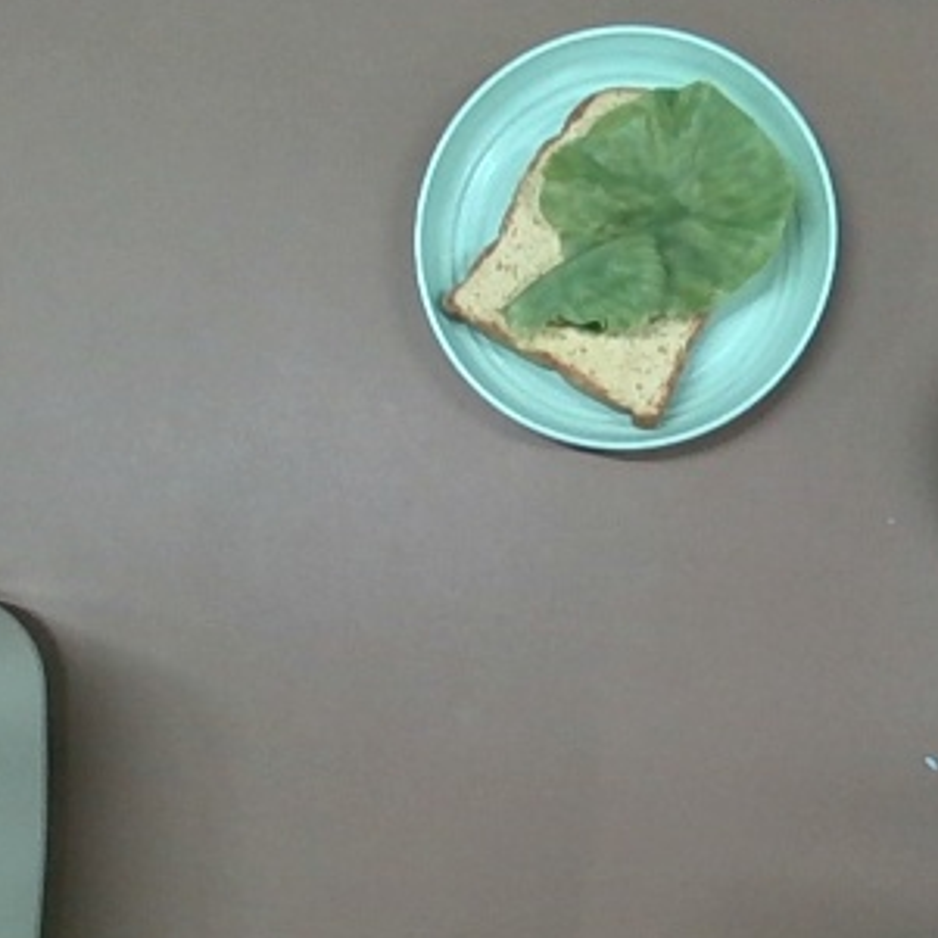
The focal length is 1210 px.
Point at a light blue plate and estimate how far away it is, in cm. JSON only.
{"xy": [755, 338], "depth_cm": 57.7}
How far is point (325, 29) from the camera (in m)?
0.596
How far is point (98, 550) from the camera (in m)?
0.611
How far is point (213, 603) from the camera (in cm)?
60.8
